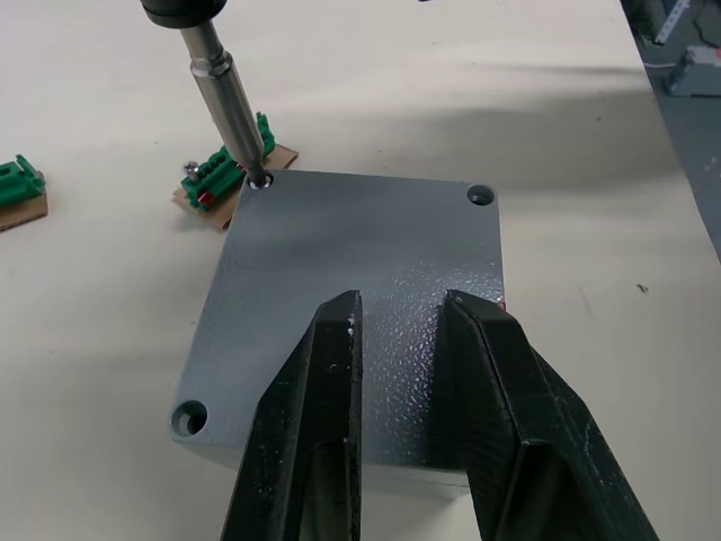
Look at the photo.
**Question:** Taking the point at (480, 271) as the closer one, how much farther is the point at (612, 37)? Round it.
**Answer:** 16 centimetres

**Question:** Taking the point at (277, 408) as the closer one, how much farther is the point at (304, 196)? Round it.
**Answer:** 5 centimetres

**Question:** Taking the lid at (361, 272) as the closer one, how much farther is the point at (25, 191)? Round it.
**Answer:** 8 centimetres

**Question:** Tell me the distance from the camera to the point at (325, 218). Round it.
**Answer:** 11 centimetres

